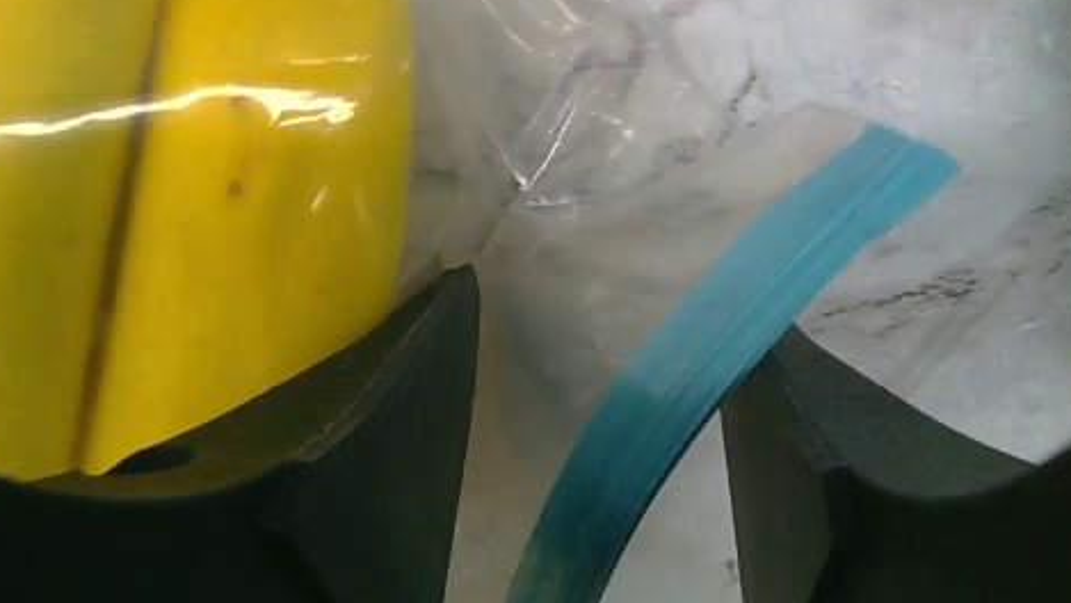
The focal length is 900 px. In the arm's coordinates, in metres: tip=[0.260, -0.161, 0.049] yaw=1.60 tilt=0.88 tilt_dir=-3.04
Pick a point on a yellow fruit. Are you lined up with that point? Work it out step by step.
Yellow fruit: pixel (266, 224)
Spot straight below the gripper: (620, 268)
Offset right in the picture ≈ -0.040 m
Offset up in the picture ≈ 0.013 m
Picture right, in the arm's axes = (cos(yaw), sin(yaw)) = (cos(1.60), sin(1.60)) = (-0.029, 1.000)
Picture up, in the arm's axes = (-sin(yaw), cos(yaw)) = (-1.000, -0.029)
Move = offset right × picture right + offset up × picture up = -0.040 × (-0.029, 1.000) + 0.013 × (-1.000, -0.029) = (-0.012, -0.040) m
Goal = tip + move = (0.260, -0.161) + (-0.012, -0.040) = (0.248, -0.201) m
Length of the move = √((-0.012)² + (-0.040)²) = 0.042 m
Lined up (within 0.02 m)? 0.042 ≥ 0.02, so no
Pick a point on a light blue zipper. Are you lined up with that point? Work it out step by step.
Light blue zipper: pixel (782, 259)
Spot straight below the gripper: (620, 268)
Offset right in the picture ≈ 0.033 m
Offset up in the picture ≈ 0.003 m
Picture right, in the arm's axes = (cos(yaw), sin(yaw)) = (cos(1.60), sin(1.60)) = (-0.029, 1.000)
Picture up, in the arm's axes = (-sin(yaw), cos(yaw)) = (-1.000, -0.029)
Move = offset right × picture right + offset up × picture up = 0.033 × (-0.029, 1.000) + 0.003 × (-1.000, -0.029) = (-0.004, 0.033) m
Goal = tip + move = (0.260, -0.161) + (-0.004, 0.033) = (0.256, -0.128) m
Length of the move = √((-0.004)² + 0.033²) = 0.033 m
Lined up (within 0.02 m)? 0.033 ≥ 0.02, so no
